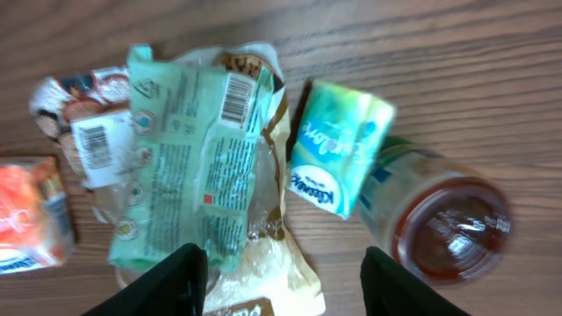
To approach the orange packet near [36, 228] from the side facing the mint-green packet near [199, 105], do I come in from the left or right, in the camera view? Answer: right
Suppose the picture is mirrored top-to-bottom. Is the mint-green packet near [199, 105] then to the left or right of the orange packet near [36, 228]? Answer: right
